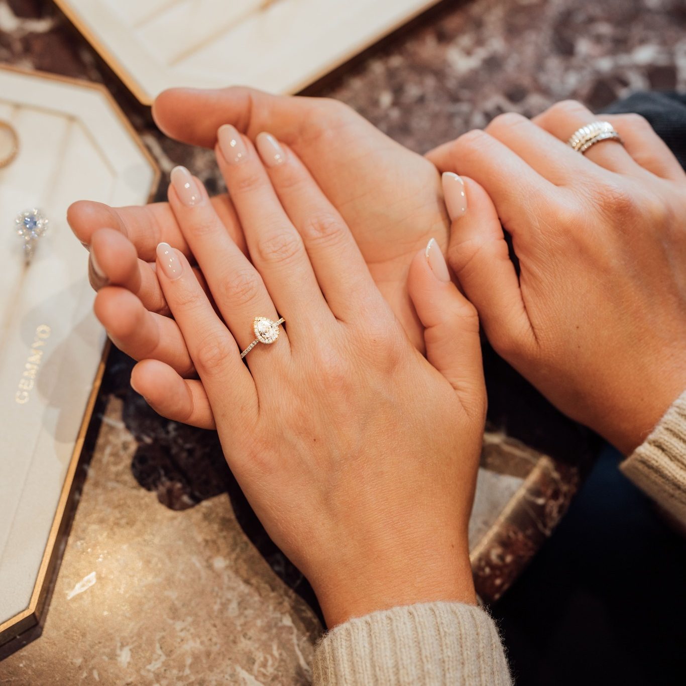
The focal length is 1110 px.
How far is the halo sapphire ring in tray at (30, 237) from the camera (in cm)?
42.5
